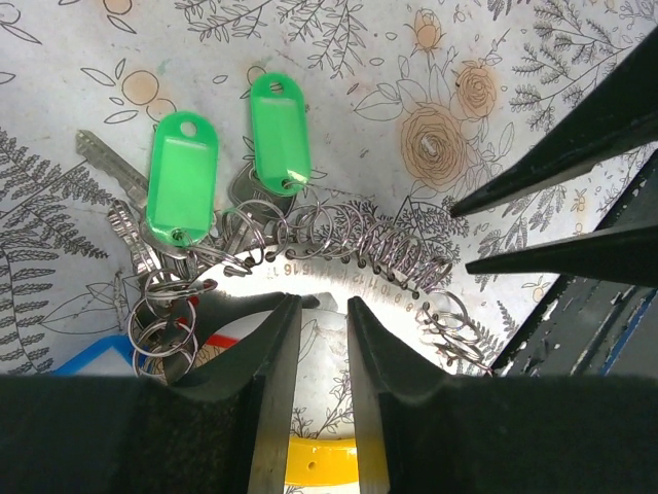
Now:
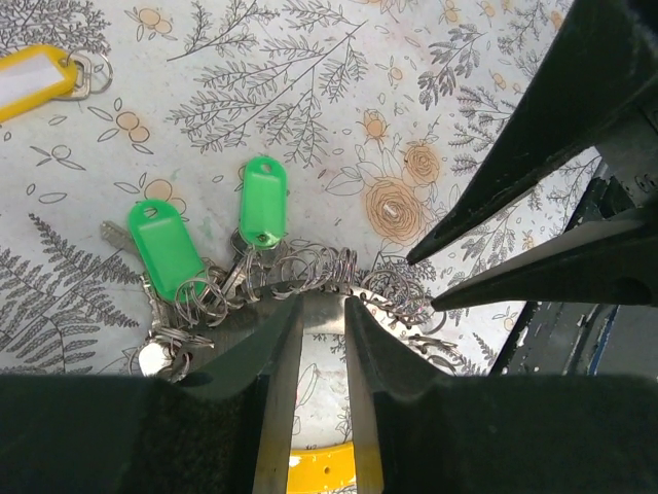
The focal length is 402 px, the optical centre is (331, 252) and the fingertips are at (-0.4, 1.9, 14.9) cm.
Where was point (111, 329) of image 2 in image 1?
[73, 259]
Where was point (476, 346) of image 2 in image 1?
[498, 315]
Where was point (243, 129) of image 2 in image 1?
[258, 14]
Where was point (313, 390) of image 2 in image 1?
[309, 349]
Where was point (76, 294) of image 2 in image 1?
[28, 211]
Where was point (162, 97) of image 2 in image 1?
out of view
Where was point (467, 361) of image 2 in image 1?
[485, 331]
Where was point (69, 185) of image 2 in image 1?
[18, 63]
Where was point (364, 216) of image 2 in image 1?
[397, 150]
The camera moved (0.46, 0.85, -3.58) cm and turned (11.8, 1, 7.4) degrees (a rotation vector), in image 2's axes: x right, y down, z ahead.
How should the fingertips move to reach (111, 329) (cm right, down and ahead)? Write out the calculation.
Match in image 1: (73, 259)
Lens distortion: small
With the camera's turn undone = (73, 259) rotated by (-11.8, -1, -7.4) degrees = (63, 379)
Shift in y = 379 − 329 = 50 px
Pixels from centre = 379 − 252 = 127 px
Depth = (focal length × move down − pixels from centre × move ahead) ÷ shift = (402 × 0.85 − 127 × (-3.58)) ÷ 50 = (341.7 − (-454.66)) ÷ 50 = 796.36 ÷ 50 = 15.9 cm
Right of the camera = (x − centre x) × depth ÷ focal length = (111 − 331) × 15.9 ÷ 402 = -8.7 cm
Down from the camera = (y − centre y) × depth ÷ focal length = (329 − 252) × 15.9 ÷ 402 = 3.0 cm
From the fingertips = (right, down, depth) − fingertips = (-8.7, 3.0, 15.9) − (-0.4, 1.9, 14.9) = (-8.3, 1.1, 1.0) cm
Between the fingers? no
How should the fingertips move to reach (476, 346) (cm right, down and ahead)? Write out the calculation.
Match in image 1: (498, 315)
Lens distortion: small
With the camera's turn undone = (498, 315) rotated by (-11.8, -1, -7.4) degrees = (510, 380)
Shift in x = 510 − 476 = 34 px
Pixels from centre = 510 − 331 = 179 px
Depth = (focal length × move right − pixels from centre × move ahead) ÷ shift = (402 × 0.46 − 179 × (-3.58)) ÷ 34 = (184.92 − (-640.82)) ÷ 34 = 825.74 ÷ 34 = 24.3 cm
Right of the camera = (x − centre x) × depth ÷ focal length = (476 − 331) × 24.3 ÷ 402 = 8.8 cm
Down from the camera = (y − centre y) × depth ÷ focal length = (346 − 252) × 24.3 ÷ 402 = 5.7 cm
From the fingertips = (right, down, depth) − fingertips = (8.8, 5.7, 24.3) − (-0.4, 1.9, 14.9) = (9.2, 3.8, 9.4) cm
Between the fingers? no
